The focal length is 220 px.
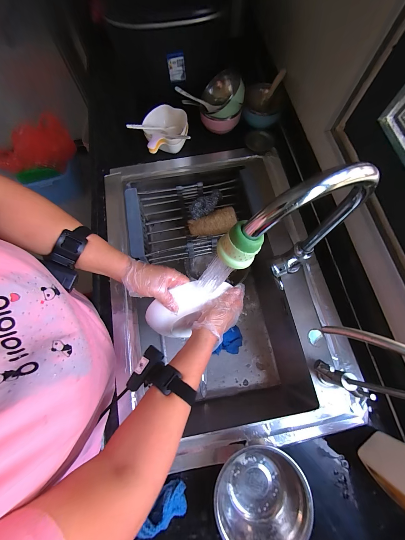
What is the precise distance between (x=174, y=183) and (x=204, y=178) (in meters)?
0.096

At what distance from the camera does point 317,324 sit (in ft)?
1.614

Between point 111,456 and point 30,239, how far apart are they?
0.992 ft

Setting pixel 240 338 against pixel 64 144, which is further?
pixel 64 144

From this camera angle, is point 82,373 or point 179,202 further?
point 179,202

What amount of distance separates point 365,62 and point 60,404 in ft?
2.193

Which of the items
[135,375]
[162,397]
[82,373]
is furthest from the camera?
[135,375]

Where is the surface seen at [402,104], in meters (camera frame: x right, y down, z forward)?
(0.345, -0.286, 0.376)

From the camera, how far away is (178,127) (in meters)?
0.628

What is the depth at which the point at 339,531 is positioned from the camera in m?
0.383

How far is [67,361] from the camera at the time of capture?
21.9 cm

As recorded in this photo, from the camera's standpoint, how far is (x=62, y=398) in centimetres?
20.1

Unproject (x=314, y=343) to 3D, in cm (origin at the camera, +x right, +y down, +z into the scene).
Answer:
(25.0, 16.4, 48.6)

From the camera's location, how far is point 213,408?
24.11 inches

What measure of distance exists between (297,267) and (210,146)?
1.446 ft

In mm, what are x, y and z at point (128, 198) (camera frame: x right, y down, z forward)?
(-204, -198, 601)

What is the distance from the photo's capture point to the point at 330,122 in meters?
0.487

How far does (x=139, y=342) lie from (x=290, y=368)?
0.506 m

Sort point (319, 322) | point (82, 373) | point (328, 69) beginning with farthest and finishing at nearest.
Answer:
point (328, 69)
point (319, 322)
point (82, 373)

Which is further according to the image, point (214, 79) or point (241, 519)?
point (214, 79)

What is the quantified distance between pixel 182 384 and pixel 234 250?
21.0cm

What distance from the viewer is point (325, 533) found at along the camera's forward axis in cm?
38.5

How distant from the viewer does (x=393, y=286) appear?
45.0 cm
